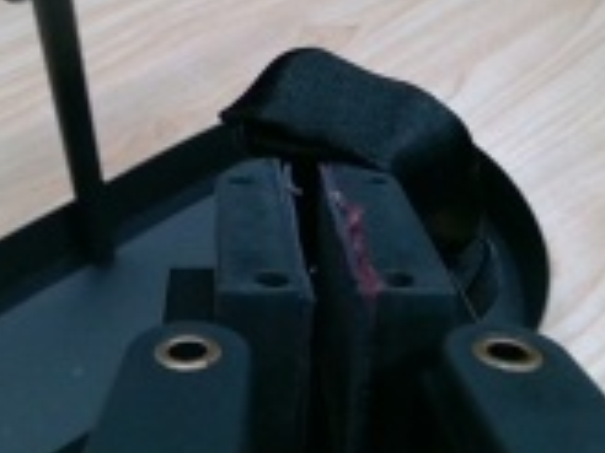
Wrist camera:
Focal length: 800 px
measured distance the surface at 271,130 to the surface at 49,418:
7.7 inches
the surface at 108,9 or the surface at 145,152 farther away:
the surface at 108,9
deeper of the surface at 189,421 and the surface at 49,418:
the surface at 49,418
farther object (the surface at 271,130 | the surface at 234,410):
the surface at 271,130
the surface at 189,421 to the surface at 145,152 dist:
12.5 inches
measured depth of the surface at 208,211:
13.6 inches
